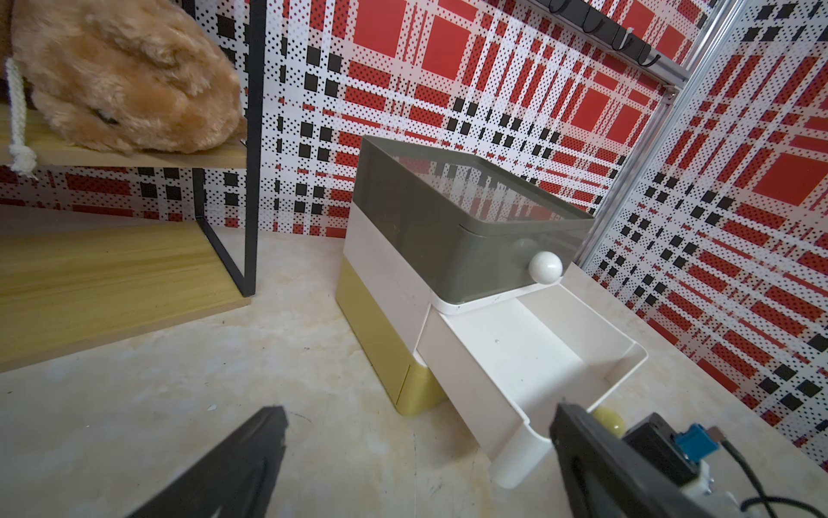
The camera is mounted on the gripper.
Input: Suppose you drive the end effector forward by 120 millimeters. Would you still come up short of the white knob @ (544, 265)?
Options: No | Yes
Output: Yes
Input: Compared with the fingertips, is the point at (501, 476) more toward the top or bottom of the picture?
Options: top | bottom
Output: bottom
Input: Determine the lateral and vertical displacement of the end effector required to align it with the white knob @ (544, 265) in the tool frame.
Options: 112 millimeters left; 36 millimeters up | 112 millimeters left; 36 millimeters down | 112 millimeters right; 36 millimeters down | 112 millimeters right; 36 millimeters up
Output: 112 millimeters right; 36 millimeters down
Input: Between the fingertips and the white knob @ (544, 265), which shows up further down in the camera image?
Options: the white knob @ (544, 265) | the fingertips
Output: the fingertips
